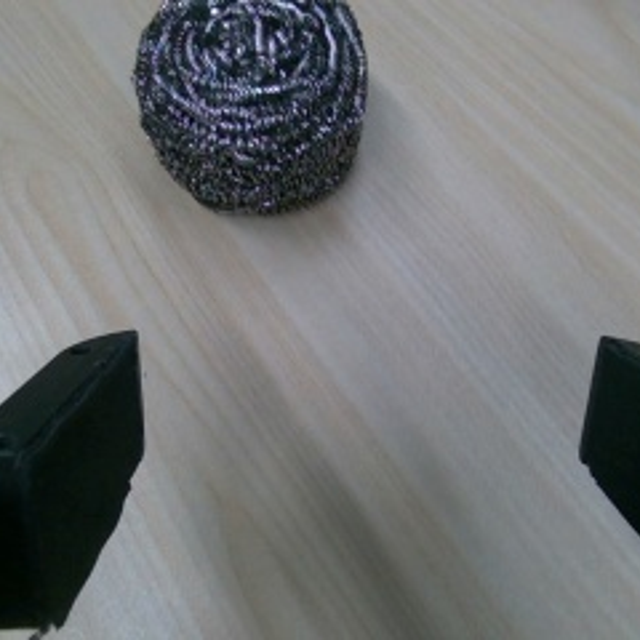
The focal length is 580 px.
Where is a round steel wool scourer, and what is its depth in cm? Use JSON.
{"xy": [249, 70], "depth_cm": 13.2}
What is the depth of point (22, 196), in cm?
16.5
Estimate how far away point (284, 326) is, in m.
0.153
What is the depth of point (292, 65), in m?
0.132
